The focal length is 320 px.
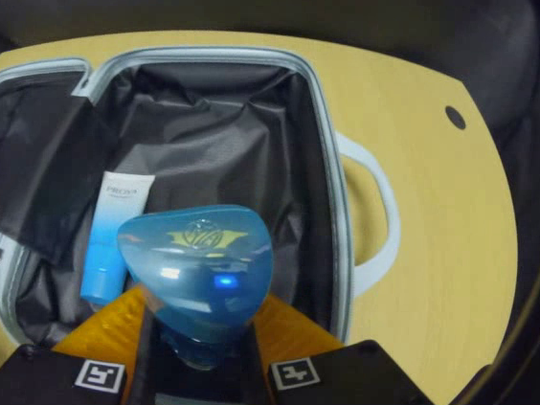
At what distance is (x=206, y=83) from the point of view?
1.048ft

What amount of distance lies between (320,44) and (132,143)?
1.298 ft

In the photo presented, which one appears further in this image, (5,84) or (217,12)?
(217,12)

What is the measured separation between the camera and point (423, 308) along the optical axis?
11.53 inches

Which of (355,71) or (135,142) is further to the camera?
(355,71)

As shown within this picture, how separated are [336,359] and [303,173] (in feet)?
0.74

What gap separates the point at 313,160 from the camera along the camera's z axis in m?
0.27

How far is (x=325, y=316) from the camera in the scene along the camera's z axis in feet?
0.68

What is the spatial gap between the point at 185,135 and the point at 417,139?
31.4 centimetres

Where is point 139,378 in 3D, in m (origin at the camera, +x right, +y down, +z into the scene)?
(-0.033, 0.060, 0.073)

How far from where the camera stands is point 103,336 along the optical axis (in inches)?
3.50

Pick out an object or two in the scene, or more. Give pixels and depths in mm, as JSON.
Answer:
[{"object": "white-and-blue tube", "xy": [106, 237], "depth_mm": 238}, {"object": "translucent blue bottle", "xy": [199, 272], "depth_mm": 85}]

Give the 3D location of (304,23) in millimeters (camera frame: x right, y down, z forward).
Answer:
(93, -392, 530)

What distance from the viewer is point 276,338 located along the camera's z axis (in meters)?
0.10

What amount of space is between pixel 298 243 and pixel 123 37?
0.48m

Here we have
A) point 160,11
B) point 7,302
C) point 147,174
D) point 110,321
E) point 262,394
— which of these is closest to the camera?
point 262,394

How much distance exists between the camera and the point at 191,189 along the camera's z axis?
28.5 centimetres

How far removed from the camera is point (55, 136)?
0.650 ft
